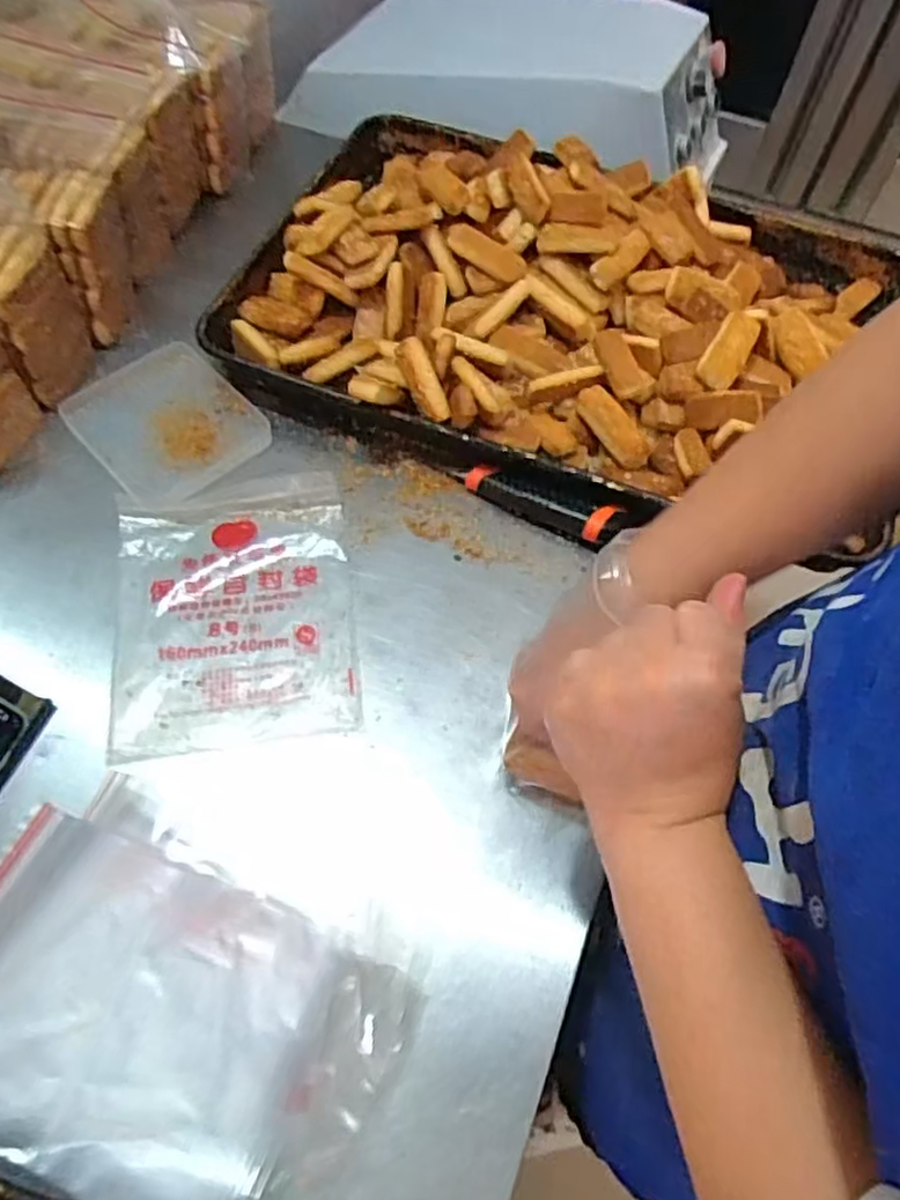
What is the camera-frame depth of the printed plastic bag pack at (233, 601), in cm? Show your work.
Opposite edges: (222, 484), (222, 753)
Physical size across the view ≈ 20.5 cm
Size in pixels = 753 - 484 = 269 px
Focal length ≈ 760 px
Depth = focal length × physical size / size in pixels = 760 × 20.5 / 269 = 57.9 cm
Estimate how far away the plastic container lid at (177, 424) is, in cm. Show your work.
Opposite edges: (100, 465), (228, 383)
Physical size across the view ≈ 13.3 cm
Size in pixels = √((228 - 100)² + (465 - 383)²) = 152 px
Depth = focal length × physical size / size in pixels = 760 × 13.3 / 152 = 66.5 cm
